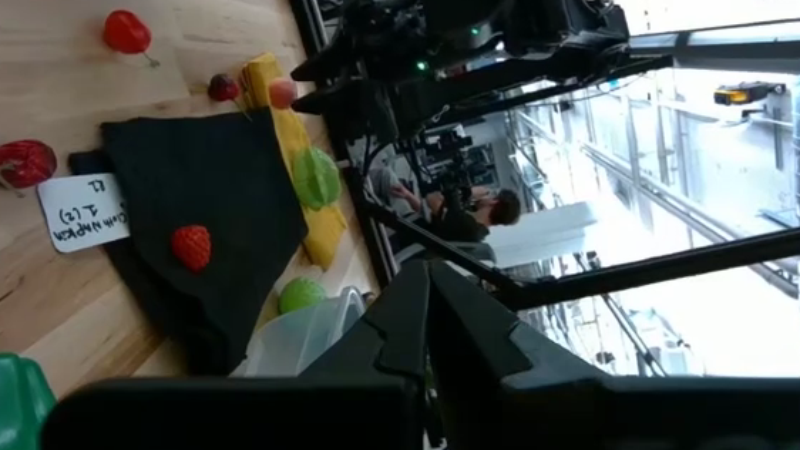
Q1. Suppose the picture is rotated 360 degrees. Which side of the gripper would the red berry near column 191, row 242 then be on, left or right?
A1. left

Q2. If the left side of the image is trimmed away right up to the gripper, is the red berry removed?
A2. yes

